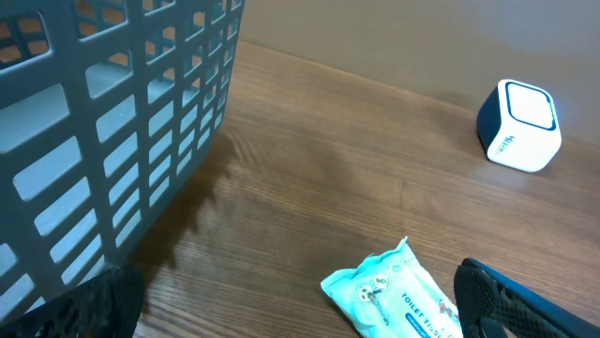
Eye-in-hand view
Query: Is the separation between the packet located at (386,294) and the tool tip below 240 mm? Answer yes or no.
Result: Yes.
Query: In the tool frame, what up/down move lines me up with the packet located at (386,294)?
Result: Down by 106 mm.
